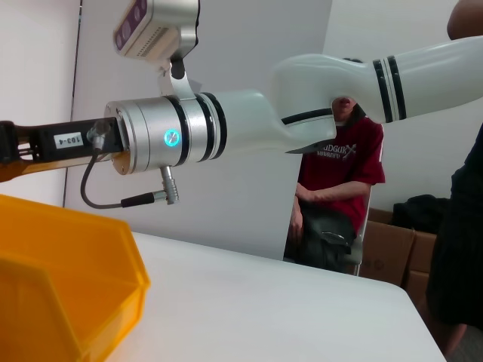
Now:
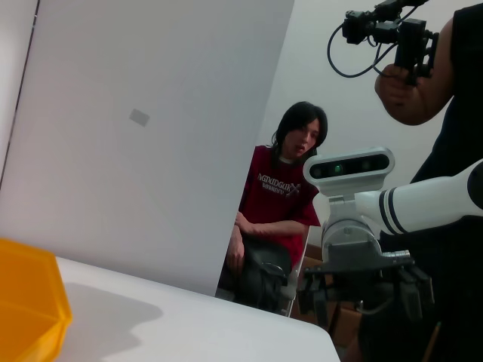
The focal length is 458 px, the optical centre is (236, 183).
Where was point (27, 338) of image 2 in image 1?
[110, 304]
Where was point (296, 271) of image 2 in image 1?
[360, 236]
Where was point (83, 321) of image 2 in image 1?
[159, 288]
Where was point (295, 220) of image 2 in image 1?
[355, 180]
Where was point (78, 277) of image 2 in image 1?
[149, 249]
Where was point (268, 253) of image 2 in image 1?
[329, 219]
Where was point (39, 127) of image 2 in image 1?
[97, 106]
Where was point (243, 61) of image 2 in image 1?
[293, 15]
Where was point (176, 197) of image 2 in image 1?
[236, 164]
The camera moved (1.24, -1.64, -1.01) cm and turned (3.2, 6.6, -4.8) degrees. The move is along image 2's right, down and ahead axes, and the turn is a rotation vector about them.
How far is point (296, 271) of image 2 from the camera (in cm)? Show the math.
In image 1: (360, 236)
Lens distortion: small
Corrected for the turn = (360, 236) rotated by (-3.2, -6.6, 4.8) degrees = (300, 268)
Shift in x = 300 − 296 = 4 px, too small to triangulate
Depth ≈ 214.8 cm
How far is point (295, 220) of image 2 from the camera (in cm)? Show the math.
In image 1: (355, 180)
Lens distortion: small
Corrected for the turn = (355, 180) rotated by (-3.2, -6.6, 4.8) degrees = (299, 213)
Shift in y = 213 − 220 = -7 px, too small to triangulate
Depth ≈ 212.2 cm
